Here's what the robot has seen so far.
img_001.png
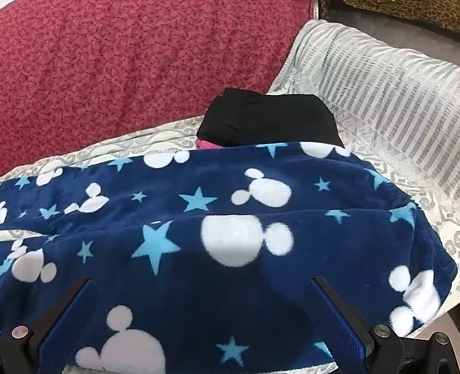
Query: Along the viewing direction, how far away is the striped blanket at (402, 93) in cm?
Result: around 41.4 centimeters
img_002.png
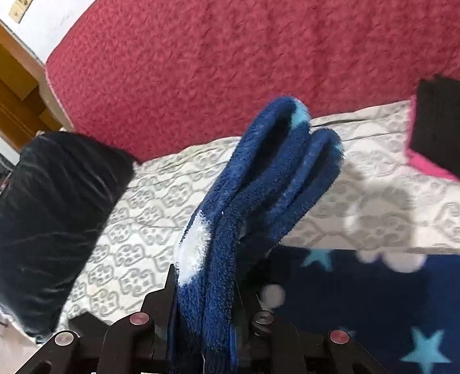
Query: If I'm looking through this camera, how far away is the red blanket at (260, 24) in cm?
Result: around 37.3 centimeters
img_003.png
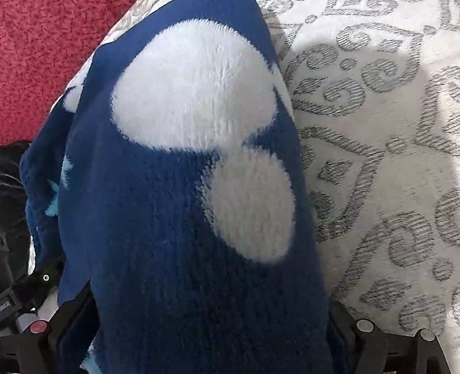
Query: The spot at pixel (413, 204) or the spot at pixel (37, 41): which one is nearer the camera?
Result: the spot at pixel (413, 204)
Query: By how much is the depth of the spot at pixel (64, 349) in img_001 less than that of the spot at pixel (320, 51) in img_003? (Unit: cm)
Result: 7.4 centimeters
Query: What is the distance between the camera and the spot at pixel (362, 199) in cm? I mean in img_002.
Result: around 34.5 centimeters
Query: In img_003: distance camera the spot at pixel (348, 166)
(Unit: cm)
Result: around 11.3 centimeters
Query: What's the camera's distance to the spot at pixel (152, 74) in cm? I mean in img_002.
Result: around 50.3 centimeters
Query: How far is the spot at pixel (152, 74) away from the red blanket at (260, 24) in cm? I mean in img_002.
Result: around 26.6 centimeters
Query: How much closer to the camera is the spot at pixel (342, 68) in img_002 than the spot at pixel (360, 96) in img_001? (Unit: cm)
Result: 11.8 centimeters
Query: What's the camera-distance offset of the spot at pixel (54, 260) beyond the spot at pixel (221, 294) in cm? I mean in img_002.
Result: around 42.6 centimeters
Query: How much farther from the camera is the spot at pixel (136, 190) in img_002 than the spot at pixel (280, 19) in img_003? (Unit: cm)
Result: 52.6 centimeters
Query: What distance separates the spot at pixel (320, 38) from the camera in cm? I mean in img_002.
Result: around 36.5 centimeters
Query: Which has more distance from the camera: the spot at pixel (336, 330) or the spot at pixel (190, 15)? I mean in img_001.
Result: the spot at pixel (190, 15)
